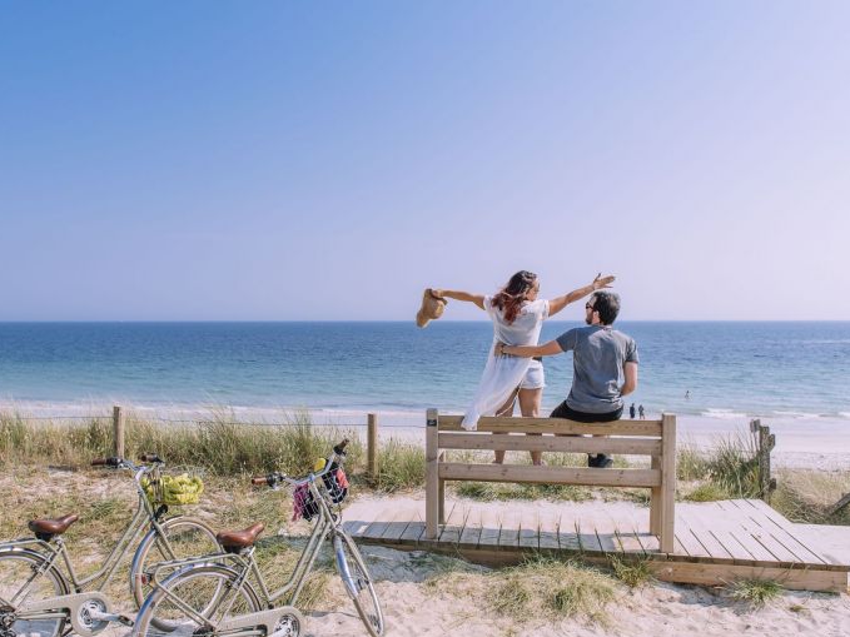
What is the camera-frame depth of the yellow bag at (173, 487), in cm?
402.7
